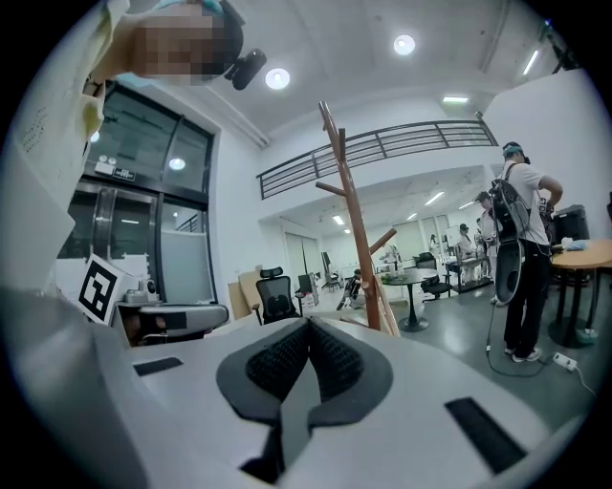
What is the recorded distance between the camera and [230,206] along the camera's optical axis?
2823 mm

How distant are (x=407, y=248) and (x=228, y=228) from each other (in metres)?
6.773

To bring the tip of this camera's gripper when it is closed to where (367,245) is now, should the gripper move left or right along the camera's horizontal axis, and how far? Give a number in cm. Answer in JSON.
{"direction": "right", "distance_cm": 16.0}

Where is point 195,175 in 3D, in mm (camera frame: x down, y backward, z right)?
(-1565, -2513, -2528)

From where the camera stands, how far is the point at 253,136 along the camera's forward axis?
11.593 ft

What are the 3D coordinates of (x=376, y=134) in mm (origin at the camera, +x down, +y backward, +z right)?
(-2632, -2724, 1553)

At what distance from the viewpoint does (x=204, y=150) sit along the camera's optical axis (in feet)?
8.836

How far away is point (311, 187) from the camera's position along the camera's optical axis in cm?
312.1

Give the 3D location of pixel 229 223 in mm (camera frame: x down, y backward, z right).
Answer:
(-475, -2746, -1654)

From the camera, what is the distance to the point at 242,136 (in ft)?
10.992

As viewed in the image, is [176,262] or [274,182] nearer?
[176,262]

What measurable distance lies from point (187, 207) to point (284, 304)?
264.9cm

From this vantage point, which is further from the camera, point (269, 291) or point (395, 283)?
point (269, 291)

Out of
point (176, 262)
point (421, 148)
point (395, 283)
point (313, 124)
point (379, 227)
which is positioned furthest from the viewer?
point (379, 227)

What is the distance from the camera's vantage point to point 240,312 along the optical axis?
7.958 ft

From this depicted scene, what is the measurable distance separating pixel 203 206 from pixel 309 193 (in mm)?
2295

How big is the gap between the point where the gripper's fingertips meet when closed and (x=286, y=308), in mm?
2257

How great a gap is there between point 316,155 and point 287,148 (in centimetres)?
97.2

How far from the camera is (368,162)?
8.814 feet

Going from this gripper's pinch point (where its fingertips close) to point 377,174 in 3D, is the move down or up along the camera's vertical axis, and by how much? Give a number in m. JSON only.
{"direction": "up", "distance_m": 1.510}

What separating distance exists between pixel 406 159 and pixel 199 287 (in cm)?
478.2

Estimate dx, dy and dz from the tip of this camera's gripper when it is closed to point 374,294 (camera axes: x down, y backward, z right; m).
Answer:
(0.077, -0.251, 0.178)

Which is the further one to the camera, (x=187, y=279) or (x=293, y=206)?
(x=293, y=206)

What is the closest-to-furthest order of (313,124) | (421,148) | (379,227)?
(421,148) < (313,124) < (379,227)

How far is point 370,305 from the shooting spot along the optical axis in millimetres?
361

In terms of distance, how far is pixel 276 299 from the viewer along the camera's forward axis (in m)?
2.140

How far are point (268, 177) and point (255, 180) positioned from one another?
1.240ft
